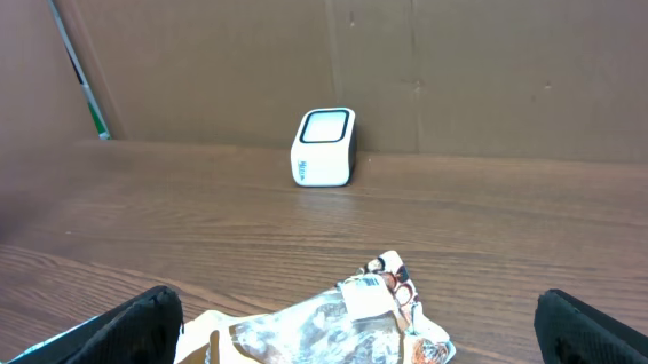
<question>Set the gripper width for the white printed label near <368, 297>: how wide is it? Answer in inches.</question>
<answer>1.5</answer>
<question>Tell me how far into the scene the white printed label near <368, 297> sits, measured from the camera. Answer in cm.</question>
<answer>30.9</answer>
